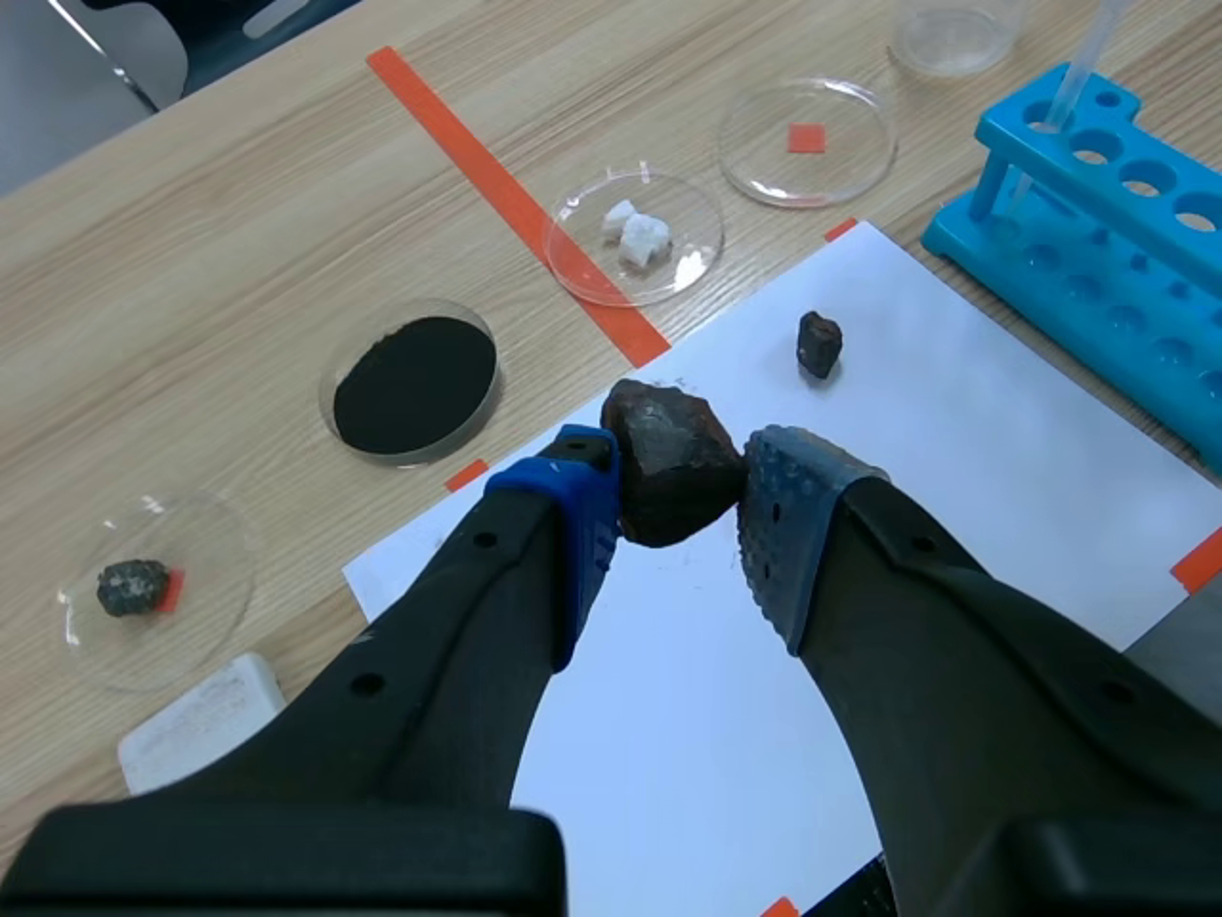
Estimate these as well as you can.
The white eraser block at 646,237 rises 1.6 cm from the table.
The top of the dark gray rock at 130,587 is 2.5 cm above the table.
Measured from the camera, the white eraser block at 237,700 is 29.2 cm away.
